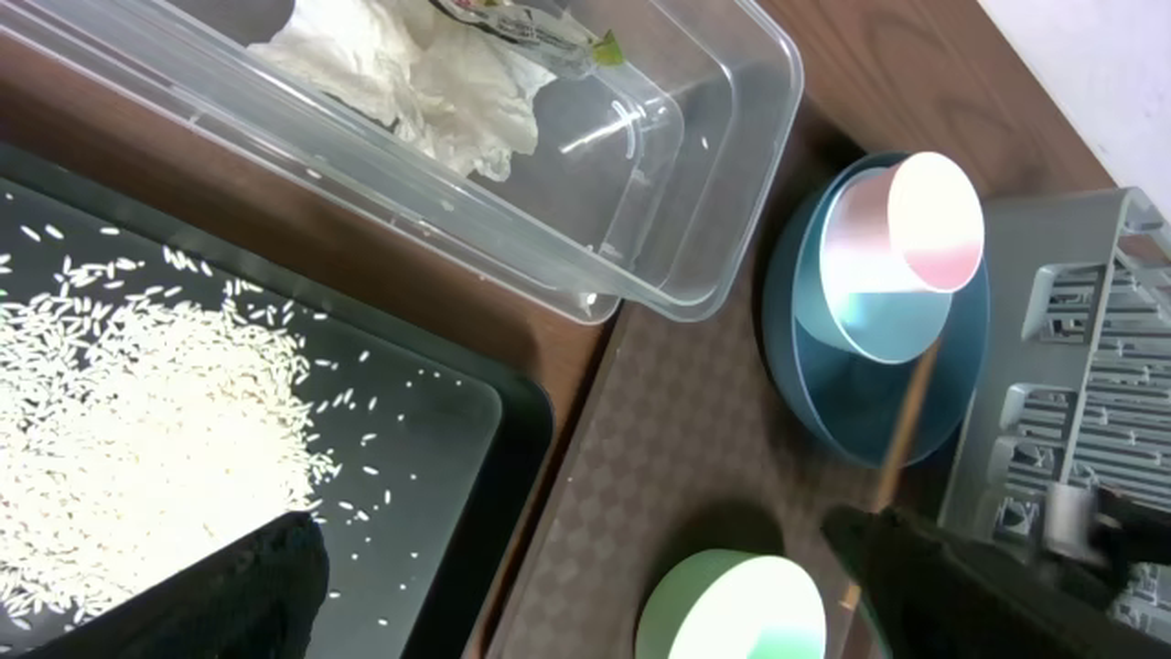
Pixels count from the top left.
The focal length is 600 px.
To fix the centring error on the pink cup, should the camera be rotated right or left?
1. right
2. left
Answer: 1.
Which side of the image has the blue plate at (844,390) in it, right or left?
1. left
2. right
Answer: 2.
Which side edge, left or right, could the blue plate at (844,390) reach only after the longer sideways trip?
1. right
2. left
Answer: 2.
